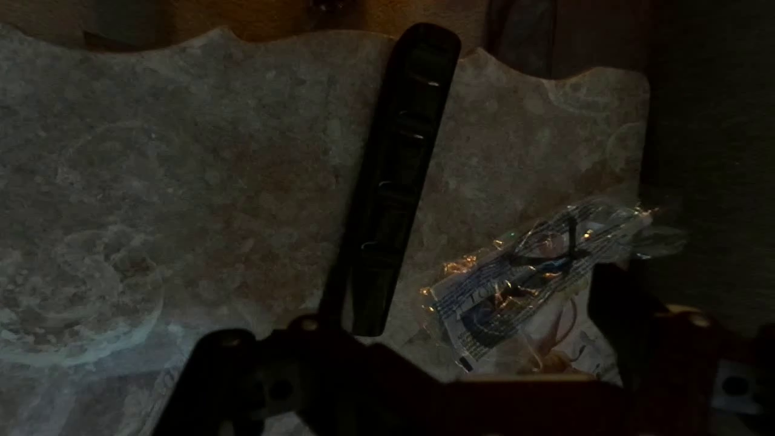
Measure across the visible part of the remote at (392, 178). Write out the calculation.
True span ≈ 4.7 cm
Endpoints: (360, 170), (423, 187)
Span in the image = √((423 - 360)² + (187 - 170)²) = 65 px
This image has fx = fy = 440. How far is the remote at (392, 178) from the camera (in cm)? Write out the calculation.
Distance = focal length · true span / span in the image = 440 · 4.7 / 65 = 31.8 cm
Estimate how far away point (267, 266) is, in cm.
32.2
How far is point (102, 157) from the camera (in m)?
0.276
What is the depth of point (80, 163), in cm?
27.3
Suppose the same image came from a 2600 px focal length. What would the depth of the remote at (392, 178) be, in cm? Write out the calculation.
Distance = focal length · true span / span in the image = 2600 · 4.7 / 65 = 188.0 cm
